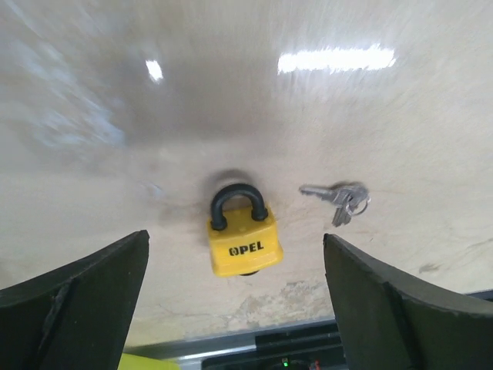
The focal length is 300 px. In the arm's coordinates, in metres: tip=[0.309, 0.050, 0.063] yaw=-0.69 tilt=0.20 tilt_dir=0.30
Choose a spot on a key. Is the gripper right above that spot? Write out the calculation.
Key: pixel (337, 199)
Going straight down, the gripper lands at: (229, 186)
Offset right in the image ≈ 0.075 m
Offset up in the image ≈ -0.023 m
Image right, in the arm's axes = (cos(yaw), sin(yaw)) = (cos(-0.69), sin(-0.69)) = (0.771, -0.637)
Image up, in the arm's axes = (-sin(yaw), cos(yaw)) = (0.637, 0.771)
Move = offset right × image right + offset up × image up = 0.075 × (0.771, -0.637) + (-0.023) × (0.637, 0.771) = (0.043, -0.066) m
New position = tip + move = (0.309, 0.050) + (0.043, -0.066) = (0.352, -0.016) m
Length of the move = √(0.043² + (-0.066)²) = 0.079 m
Lined up (within 0.02 m)? 0.079 ≥ 0.02, so no
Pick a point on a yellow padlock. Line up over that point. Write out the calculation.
Yellow padlock: pixel (243, 238)
Going straight down, the gripper lands at: (229, 186)
Offset right in the image ≈ 0.007 m
Offset up in the image ≈ -0.029 m
Image right, in the arm's axes = (cos(yaw), sin(yaw)) = (cos(-0.69), sin(-0.69)) = (0.771, -0.637)
Image up, in the arm's axes = (-sin(yaw), cos(yaw)) = (0.637, 0.771)
Move = offset right × image right + offset up × image up = 0.007 × (0.771, -0.637) + (-0.029) × (0.637, 0.771) = (-0.013, -0.027) m
New position = tip + move = (0.309, 0.050) + (-0.013, -0.027) = (0.296, 0.023) m
Length of the move = √((-0.013)² + (-0.027)²) = 0.030 m
Lined up to begin with (within 0.02 m)? 0.030 ≥ 0.02, so no
